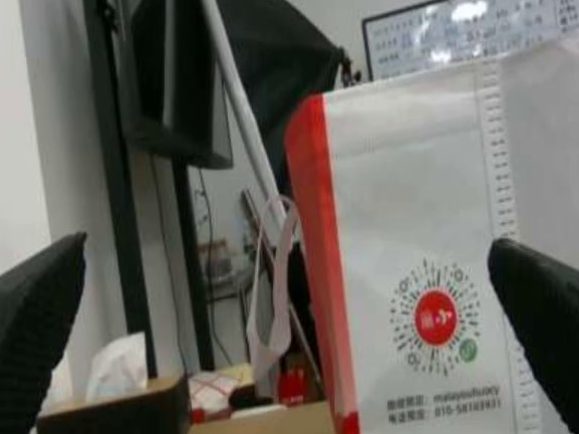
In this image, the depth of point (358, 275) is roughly two hundred sixty-one millimetres.
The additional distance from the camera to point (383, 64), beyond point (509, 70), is two thousand three hundred forty-seven millimetres.
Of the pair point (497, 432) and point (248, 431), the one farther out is point (248, 431).
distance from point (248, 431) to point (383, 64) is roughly two thousand ninety-one millimetres
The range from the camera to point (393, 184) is two hundred sixty millimetres.
